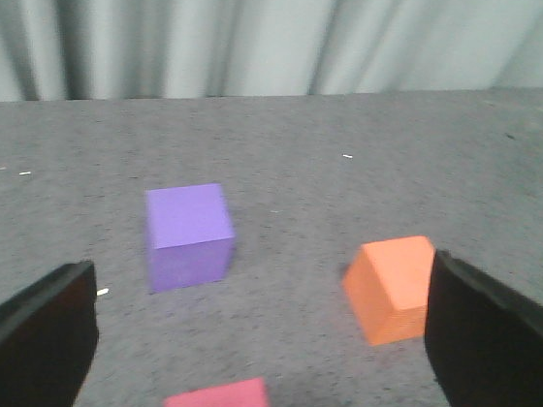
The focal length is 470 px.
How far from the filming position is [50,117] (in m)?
0.518

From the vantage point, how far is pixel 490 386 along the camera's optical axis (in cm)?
8.2

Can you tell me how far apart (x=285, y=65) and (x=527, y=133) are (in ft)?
1.152

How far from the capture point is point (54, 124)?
512 millimetres

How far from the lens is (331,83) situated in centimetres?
64.5

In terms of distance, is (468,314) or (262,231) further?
(262,231)

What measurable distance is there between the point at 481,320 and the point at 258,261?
35.6 cm

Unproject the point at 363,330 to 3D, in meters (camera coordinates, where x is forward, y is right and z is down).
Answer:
(0.408, 0.077, 0.107)

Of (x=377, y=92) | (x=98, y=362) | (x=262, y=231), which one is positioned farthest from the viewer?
(x=377, y=92)

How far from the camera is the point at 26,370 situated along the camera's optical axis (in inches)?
2.94

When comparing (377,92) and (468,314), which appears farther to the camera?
(377,92)

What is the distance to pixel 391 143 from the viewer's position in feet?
1.953

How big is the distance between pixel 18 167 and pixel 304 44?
0.351 meters

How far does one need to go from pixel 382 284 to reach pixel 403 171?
22.6 cm

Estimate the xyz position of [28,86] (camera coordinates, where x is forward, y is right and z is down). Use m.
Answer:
(0.536, -0.278, -0.134)

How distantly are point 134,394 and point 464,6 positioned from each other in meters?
0.598

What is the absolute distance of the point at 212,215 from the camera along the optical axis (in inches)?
15.12

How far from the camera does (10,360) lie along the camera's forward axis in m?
0.070

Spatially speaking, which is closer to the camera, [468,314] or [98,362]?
[468,314]

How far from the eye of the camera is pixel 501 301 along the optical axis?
80 millimetres

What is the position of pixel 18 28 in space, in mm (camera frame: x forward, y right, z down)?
(489, -265, -184)

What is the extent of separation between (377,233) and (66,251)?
294mm

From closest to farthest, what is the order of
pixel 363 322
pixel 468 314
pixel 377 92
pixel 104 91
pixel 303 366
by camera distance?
pixel 468 314
pixel 303 366
pixel 363 322
pixel 104 91
pixel 377 92
